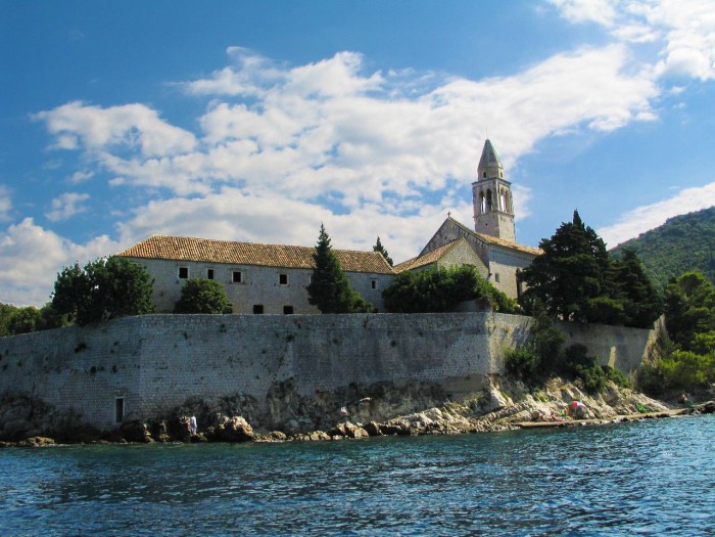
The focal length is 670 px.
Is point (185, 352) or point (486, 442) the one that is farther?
point (185, 352)

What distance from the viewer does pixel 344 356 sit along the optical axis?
29062mm

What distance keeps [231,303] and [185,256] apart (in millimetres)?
3240

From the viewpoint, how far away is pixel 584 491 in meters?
13.4

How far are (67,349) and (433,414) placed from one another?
1604 centimetres

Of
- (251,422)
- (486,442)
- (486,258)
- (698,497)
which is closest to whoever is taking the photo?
(698,497)

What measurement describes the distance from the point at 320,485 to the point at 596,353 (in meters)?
24.1

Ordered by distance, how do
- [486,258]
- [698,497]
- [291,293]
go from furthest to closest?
[486,258] > [291,293] > [698,497]

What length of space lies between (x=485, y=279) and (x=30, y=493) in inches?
1086

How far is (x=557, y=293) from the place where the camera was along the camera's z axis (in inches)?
1406

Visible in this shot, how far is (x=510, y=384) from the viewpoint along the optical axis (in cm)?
3038

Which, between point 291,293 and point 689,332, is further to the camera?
point 689,332

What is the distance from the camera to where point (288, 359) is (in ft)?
93.4

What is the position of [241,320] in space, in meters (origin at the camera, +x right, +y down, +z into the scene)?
(-4.95, 2.22, 28.48)

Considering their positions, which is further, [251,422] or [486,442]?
[251,422]

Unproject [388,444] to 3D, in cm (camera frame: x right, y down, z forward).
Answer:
(106, 597, 2270)

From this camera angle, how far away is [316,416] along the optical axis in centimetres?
2759

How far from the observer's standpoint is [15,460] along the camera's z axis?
2086 cm

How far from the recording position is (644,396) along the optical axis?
114 feet

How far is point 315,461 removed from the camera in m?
18.6

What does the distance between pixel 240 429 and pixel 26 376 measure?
36.3 ft

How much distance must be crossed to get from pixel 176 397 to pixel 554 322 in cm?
1861

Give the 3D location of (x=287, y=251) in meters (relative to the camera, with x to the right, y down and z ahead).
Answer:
(-3.84, -0.95, 36.62)
